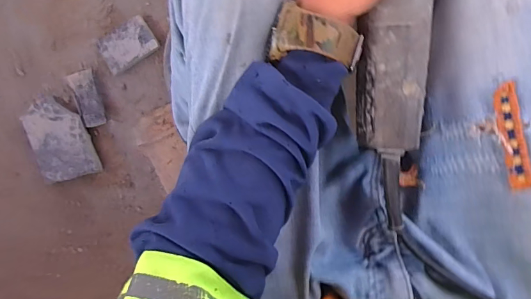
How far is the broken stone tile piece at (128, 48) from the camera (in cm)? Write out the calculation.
Opposite edges: (103, 60), (151, 30)
True size ≈ 11.9 cm
Size in pixels = √((151 - 103)² + (60 - 30)²) = 57 px
Focal length ≈ 390 px
Distance = focal length · true size / size in pixels = 390 · 11.9 / 57 = 81.4 cm
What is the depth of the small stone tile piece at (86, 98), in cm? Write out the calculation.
Opposite edges: (77, 71), (97, 127)
True size ≈ 12.4 cm
Size in pixels = √((97 - 77)² + (127 - 71)²) = 59 px
Distance = focal length · true size / size in pixels = 390 · 12.4 / 59 = 82.0 cm
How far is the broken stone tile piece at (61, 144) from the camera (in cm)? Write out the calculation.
Opposite edges: (43, 96), (75, 179)
True size ≈ 18.5 cm
Size in pixels = √((75 - 43)² + (179 - 96)²) = 89 px
Distance = focal length · true size / size in pixels = 390 · 18.5 / 89 = 81.1 cm
